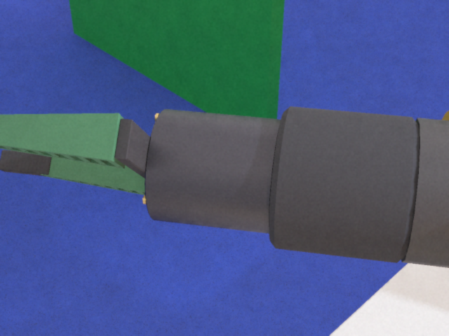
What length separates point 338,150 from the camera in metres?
0.33

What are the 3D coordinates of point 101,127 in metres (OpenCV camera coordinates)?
(-0.055, -0.018, 0.323)

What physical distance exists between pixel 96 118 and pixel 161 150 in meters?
0.04

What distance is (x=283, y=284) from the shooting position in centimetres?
148.0

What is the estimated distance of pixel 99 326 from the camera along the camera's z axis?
1.40 meters

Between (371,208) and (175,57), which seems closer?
(371,208)

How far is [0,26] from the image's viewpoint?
2305mm

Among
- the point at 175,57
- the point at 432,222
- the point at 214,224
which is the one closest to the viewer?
the point at 432,222

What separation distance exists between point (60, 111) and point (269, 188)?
1677 mm

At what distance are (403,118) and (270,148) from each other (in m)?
0.07

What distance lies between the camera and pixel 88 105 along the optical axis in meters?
1.97

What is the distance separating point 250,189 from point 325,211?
3.8 cm

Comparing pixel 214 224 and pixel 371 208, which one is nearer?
pixel 371 208

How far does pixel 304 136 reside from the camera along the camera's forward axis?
13.35 inches

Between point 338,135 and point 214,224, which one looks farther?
point 214,224

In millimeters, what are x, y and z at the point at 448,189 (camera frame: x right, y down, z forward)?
(101, 10, 323)

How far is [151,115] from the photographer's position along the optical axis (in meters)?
1.93

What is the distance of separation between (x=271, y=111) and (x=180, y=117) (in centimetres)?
141.8

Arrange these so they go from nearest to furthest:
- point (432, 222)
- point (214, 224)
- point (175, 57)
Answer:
point (432, 222) < point (214, 224) < point (175, 57)

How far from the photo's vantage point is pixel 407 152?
330 millimetres

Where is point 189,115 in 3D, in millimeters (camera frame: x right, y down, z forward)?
(-18, -27, 366)

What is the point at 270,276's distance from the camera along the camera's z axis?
1.50 m

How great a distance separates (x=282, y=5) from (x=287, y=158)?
4.315 feet
